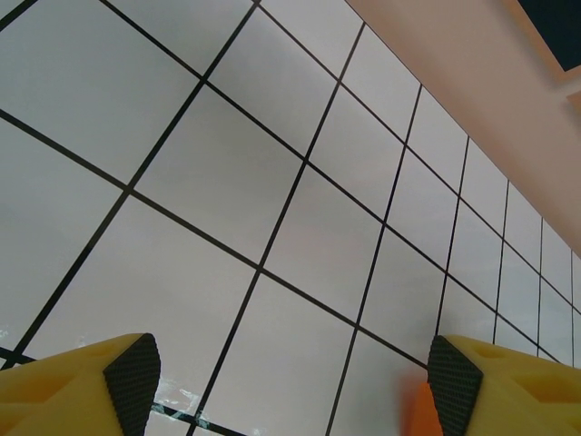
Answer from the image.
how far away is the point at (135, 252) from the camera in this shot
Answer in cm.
Around 20.9 cm.
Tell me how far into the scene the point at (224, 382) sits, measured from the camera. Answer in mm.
Around 222 mm.
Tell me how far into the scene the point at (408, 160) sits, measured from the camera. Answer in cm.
Around 37.6 cm.
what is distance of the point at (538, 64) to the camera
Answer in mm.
Around 378 mm.
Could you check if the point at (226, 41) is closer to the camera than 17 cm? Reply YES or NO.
NO.
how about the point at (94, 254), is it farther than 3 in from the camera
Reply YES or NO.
YES.
